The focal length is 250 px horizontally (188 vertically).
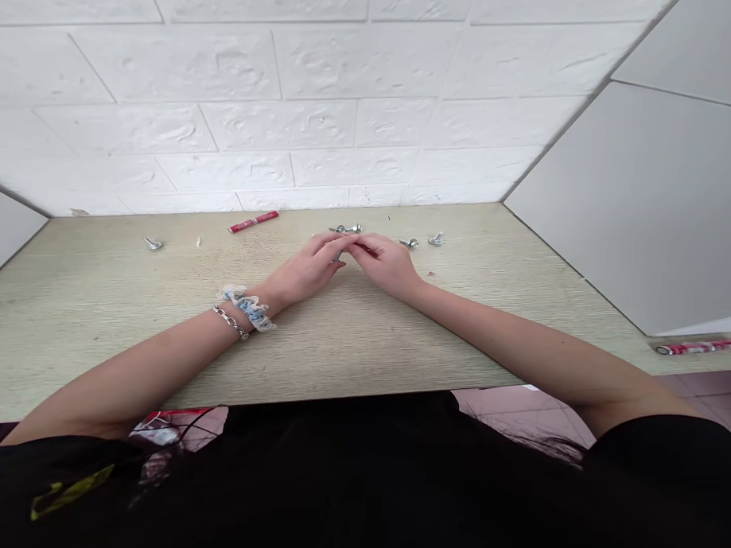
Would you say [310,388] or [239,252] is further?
[239,252]

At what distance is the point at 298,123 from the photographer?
33.4 cm

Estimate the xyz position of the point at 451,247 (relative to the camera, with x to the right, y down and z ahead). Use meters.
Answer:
(0.138, -0.057, 0.443)

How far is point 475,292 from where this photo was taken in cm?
38.0

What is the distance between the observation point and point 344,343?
294 millimetres

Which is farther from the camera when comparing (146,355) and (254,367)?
(254,367)

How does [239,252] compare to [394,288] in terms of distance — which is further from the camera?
[239,252]

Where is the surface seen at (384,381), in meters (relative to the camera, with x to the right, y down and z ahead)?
(0.018, 0.148, 0.269)

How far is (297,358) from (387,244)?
199 millimetres

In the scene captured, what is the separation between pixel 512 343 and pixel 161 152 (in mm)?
549

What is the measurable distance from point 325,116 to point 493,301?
1.303 ft

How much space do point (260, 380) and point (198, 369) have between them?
6.4 cm

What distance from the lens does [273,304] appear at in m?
0.279

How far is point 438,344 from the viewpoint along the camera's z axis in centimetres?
31.0

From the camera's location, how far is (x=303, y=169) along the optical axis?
15.78 inches

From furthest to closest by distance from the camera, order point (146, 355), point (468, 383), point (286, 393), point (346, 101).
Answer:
point (346, 101), point (468, 383), point (286, 393), point (146, 355)

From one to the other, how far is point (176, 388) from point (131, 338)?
119 millimetres

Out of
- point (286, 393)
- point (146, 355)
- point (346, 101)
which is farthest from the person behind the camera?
point (346, 101)

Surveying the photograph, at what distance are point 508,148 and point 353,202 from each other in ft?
0.866

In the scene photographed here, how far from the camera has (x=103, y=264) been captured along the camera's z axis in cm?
33.3

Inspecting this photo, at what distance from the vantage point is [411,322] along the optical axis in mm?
323

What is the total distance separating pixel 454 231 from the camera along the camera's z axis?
1.546ft

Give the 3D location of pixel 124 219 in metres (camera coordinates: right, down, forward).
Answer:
(-0.453, -0.136, 0.411)
